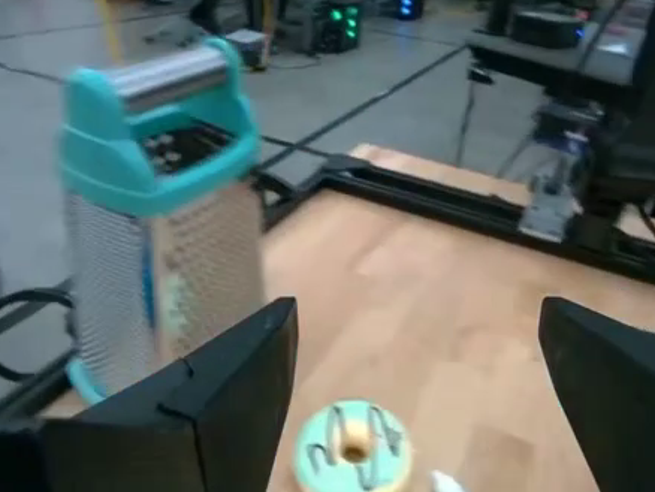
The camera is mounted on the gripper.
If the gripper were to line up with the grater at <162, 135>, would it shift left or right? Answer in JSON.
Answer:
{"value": "left"}
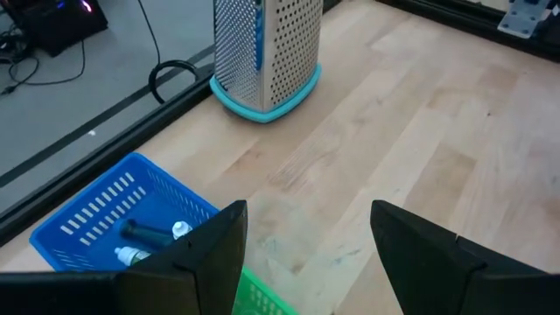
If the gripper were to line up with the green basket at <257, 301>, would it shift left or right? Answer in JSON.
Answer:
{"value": "left"}
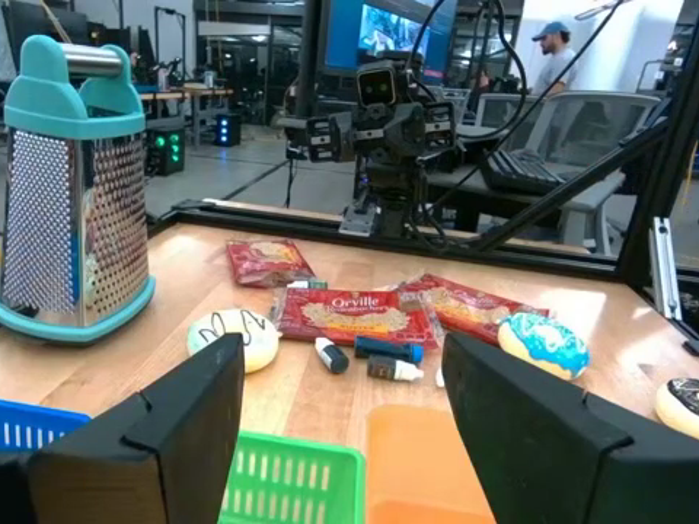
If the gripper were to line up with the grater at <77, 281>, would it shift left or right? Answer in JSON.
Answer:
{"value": "left"}
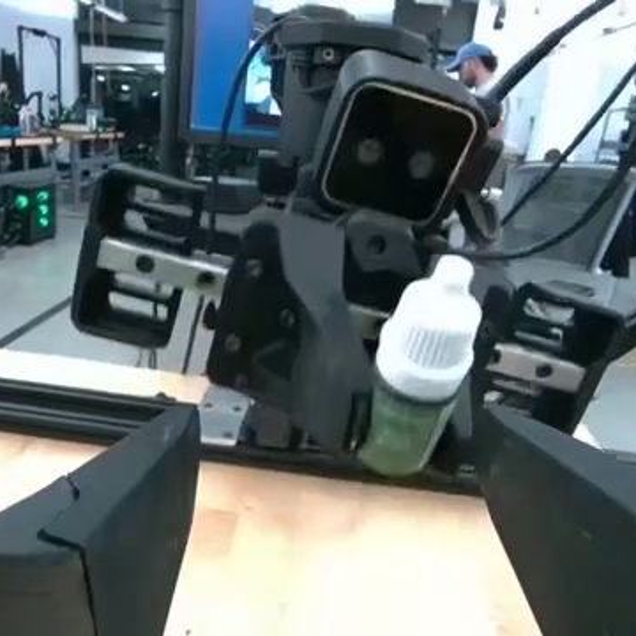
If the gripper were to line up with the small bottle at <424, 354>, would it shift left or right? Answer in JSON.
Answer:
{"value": "right"}
